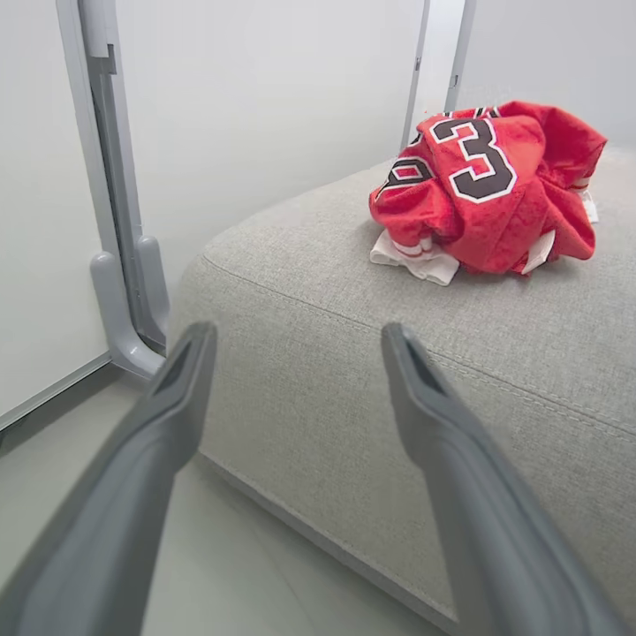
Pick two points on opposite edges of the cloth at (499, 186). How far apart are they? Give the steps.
Physical span ≈ 14.8 cm
Edges: (389, 174), (580, 195)
Apparent span = √((580 − 389)² + (195 − 174)²) = 192 px
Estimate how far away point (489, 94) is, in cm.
125.8
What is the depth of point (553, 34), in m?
1.087
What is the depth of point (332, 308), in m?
0.338
